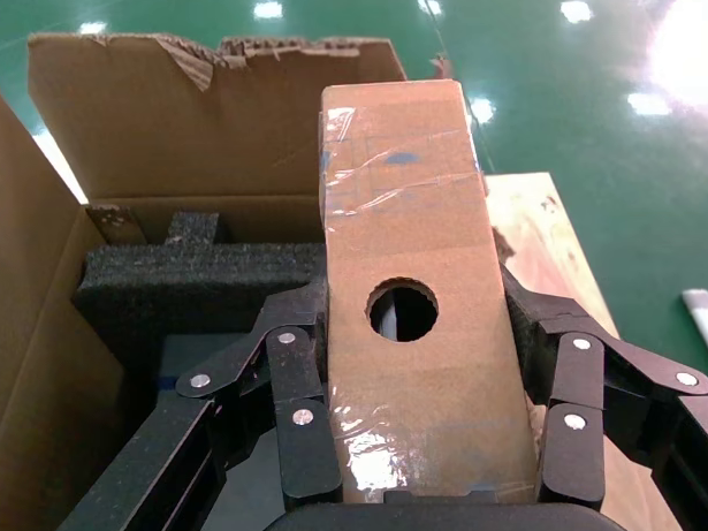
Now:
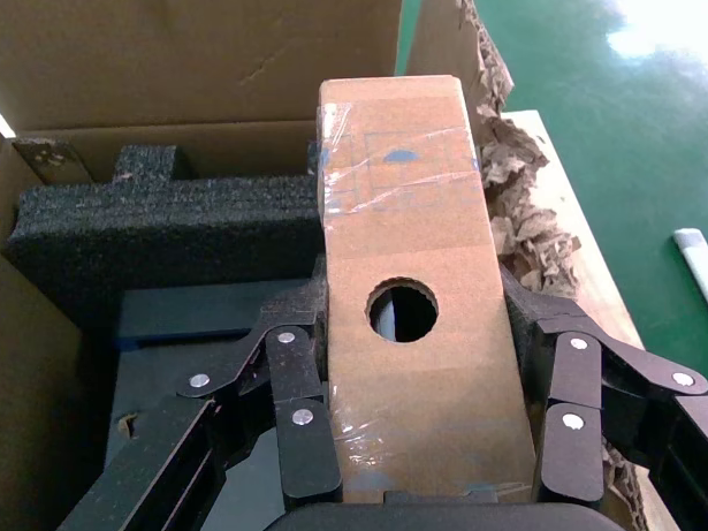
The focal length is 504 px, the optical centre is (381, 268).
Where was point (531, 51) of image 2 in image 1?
[545, 116]
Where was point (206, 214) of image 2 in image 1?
[241, 274]
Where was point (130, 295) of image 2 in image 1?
[171, 339]
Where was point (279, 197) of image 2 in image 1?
[302, 261]
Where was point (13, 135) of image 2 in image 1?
[86, 202]
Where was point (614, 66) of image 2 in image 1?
[624, 131]
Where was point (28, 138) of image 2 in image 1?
[98, 205]
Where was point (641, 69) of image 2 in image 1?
[651, 134]
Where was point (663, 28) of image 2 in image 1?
[673, 96]
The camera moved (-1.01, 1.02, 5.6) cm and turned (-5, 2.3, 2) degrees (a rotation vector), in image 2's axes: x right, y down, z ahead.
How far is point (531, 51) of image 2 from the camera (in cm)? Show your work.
In image 1: (545, 116)
Lens distortion: small
With the camera's turn undone = (545, 116) rotated by (5, -2.3, -2) degrees = (521, 63)
Parallax in y = 63 - 51 = 12 px
Pixels from centre = 63 - 268 = -205 px
Depth = (focal length * move down - pixels from centre * move ahead) / parallax = (504 * 1.02 - (-205) * 5.6) / 12 = (514.08 - (-1148)) / 12 = 1662.08 / 12 = 138.5 cm
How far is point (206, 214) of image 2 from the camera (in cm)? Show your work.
In image 1: (241, 274)
Lens distortion: small
With the camera's turn undone = (241, 274) rotated by (5, -2.3, -2) degrees = (218, 235)
Parallax in y = 235 - 214 = 21 px
Pixels from centre = 235 - 268 = -33 px
Depth = (focal length * move down - pixels from centre * move ahead) / parallax = (504 * 1.02 - (-33) * 5.6) / 21 = (514.08 - (-184.8)) / 21 = 698.88 / 21 = 33.3 cm
